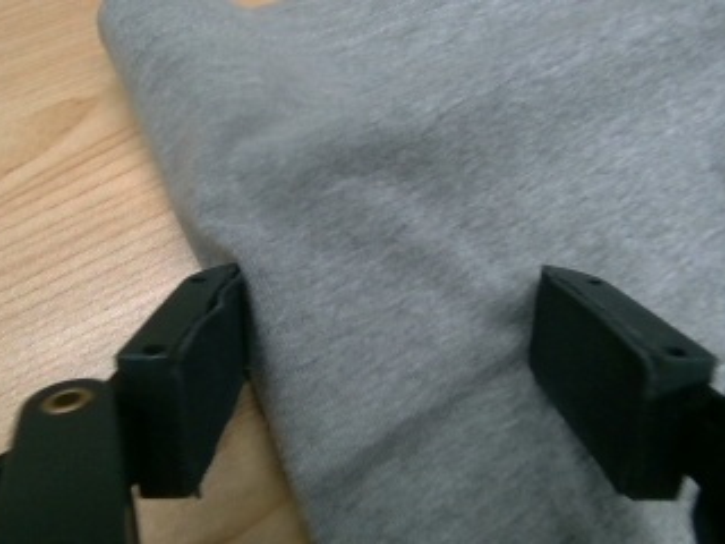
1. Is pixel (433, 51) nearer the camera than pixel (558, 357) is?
No
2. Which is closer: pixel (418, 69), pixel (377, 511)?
pixel (377, 511)
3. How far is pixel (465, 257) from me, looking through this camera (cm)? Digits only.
9.6
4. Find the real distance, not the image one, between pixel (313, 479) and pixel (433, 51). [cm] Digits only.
10.1
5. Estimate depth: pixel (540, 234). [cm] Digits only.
10.0
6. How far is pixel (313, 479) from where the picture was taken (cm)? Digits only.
8.1
